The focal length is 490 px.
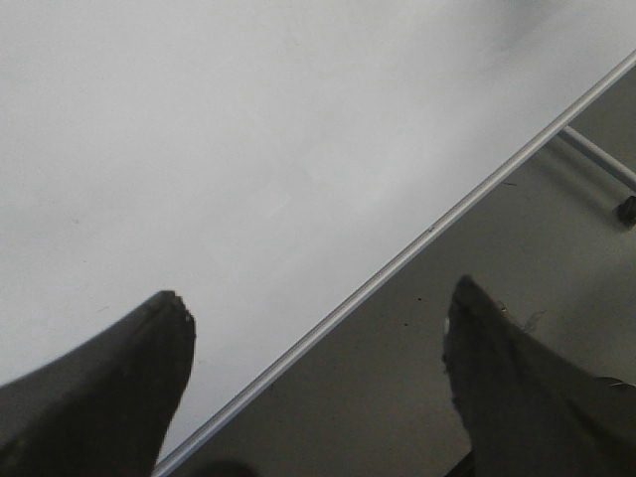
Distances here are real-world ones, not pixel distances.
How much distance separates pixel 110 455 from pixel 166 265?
0.290m

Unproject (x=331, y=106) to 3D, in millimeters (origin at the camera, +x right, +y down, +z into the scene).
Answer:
(10, -86, 382)

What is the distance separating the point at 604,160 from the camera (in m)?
1.136

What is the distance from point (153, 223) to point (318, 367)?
85.1cm

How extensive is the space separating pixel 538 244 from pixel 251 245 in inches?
38.21

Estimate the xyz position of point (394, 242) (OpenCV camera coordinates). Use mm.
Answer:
(73, 26, 476)

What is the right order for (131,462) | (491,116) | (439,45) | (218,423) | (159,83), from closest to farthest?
(131,462)
(159,83)
(439,45)
(218,423)
(491,116)

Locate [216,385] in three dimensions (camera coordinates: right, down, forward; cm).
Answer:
(-9.0, 14.7, 42.7)

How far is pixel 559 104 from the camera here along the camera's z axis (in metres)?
0.521

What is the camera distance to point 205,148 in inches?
13.49

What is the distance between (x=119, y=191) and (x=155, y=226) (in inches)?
1.40

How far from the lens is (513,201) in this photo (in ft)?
4.011

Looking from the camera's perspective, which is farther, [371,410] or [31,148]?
[371,410]

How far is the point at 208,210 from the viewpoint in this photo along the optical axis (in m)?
0.361

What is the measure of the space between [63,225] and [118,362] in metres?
0.265

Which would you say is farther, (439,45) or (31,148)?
(439,45)

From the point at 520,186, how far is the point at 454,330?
1227 mm

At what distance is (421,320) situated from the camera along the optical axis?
44.57 inches

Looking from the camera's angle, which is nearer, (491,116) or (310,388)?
(491,116)

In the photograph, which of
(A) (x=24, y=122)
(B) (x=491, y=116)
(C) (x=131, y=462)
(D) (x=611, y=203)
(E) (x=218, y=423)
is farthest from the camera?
(D) (x=611, y=203)

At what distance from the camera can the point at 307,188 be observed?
39.9 cm

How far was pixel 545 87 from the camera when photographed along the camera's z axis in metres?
0.498

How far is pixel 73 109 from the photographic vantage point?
293 mm
